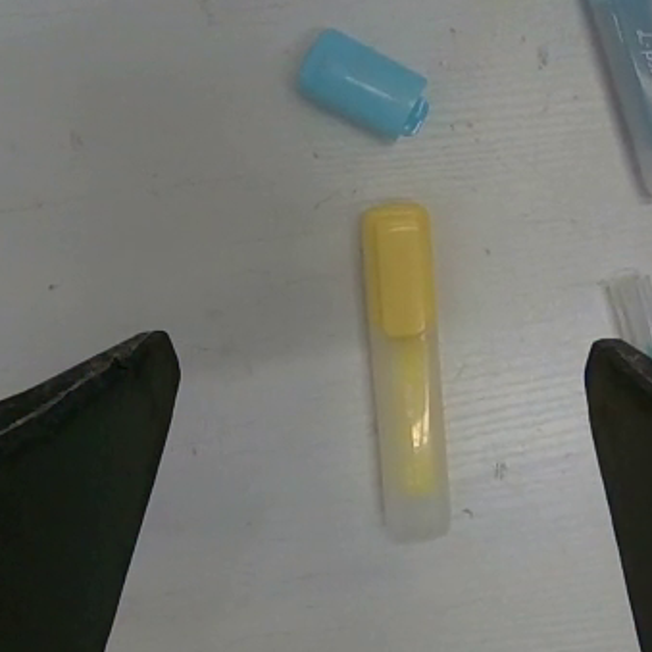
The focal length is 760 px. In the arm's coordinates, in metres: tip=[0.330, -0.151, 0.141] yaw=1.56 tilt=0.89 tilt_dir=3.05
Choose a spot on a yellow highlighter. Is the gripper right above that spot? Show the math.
Yellow highlighter: pixel (401, 281)
Going straight down, the gripper lands at: (360, 317)
Error right in the image ≈ 0.014 m
Error up in the image ≈ 0.013 m
Image right, in the arm's axes = (cos(yaw), sin(yaw)) = (cos(1.56), sin(1.56)) = (0.011, 1.000)
Image up, in the arm's axes = (-sin(yaw), cos(yaw)) = (-1.000, 0.011)
Move = error right × image right + error up × image up = 0.014 × (0.011, 1.000) + 0.013 × (-1.000, 0.011) = (-0.013, 0.014) m
Goal = tip + move = (0.330, -0.151) + (-0.013, 0.014) = (0.317, -0.137) m
Length of the move = √((-0.013)² + 0.014²) = 0.019 m
Lined up (within 0.02 m)? 0.019 < 0.02, so yes
